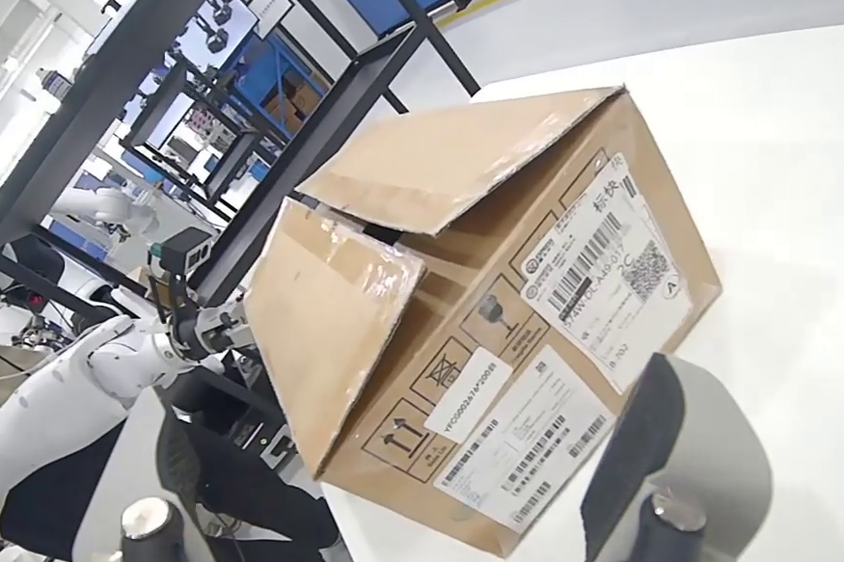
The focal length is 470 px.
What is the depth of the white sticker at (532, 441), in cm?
26.9
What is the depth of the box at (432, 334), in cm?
21.4
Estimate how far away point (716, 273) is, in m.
0.279
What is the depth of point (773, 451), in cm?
23.4
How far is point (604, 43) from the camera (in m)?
1.705
